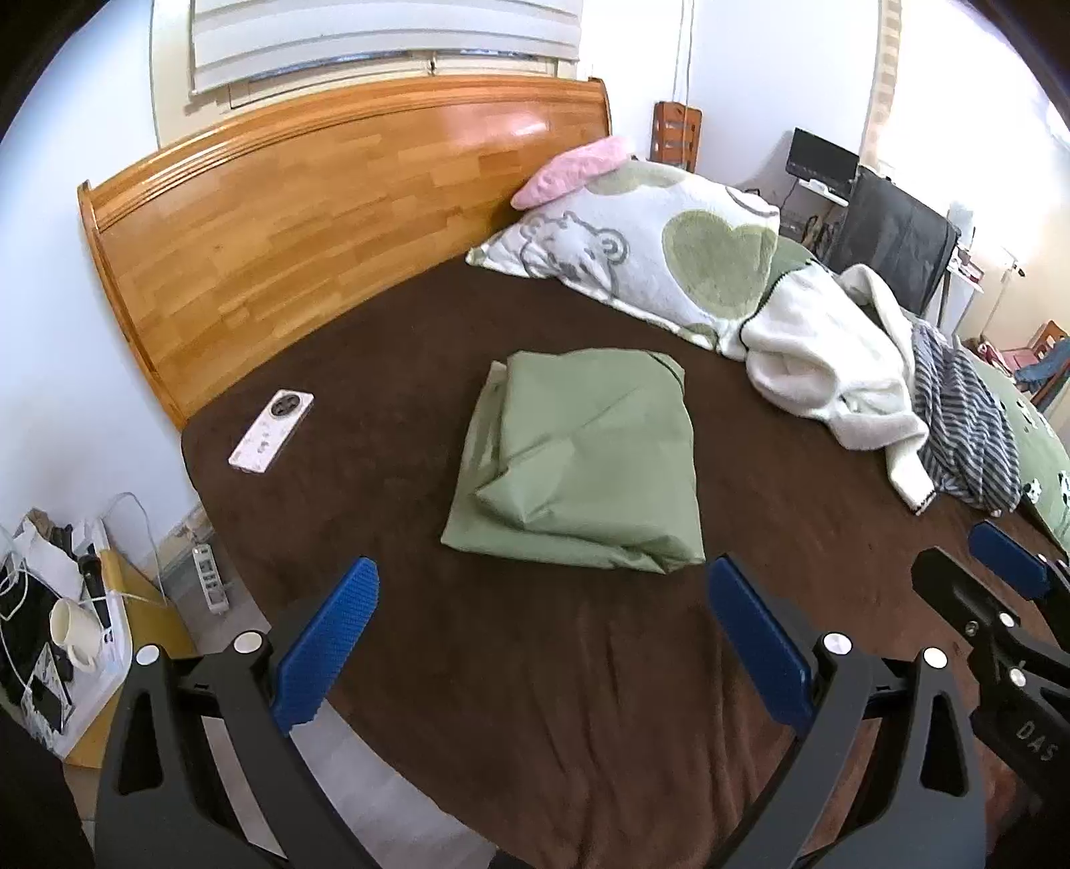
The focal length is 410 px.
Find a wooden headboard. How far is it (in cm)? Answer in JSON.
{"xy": [522, 128], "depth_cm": 85.5}
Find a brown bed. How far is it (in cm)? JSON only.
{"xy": [536, 669], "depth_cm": 35.5}
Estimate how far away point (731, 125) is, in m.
1.528
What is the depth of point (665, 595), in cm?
41.4
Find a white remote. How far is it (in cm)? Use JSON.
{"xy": [271, 432], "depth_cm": 51.7}
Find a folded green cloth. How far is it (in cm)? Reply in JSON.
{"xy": [582, 462], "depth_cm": 45.2}
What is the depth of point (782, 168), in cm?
150.6
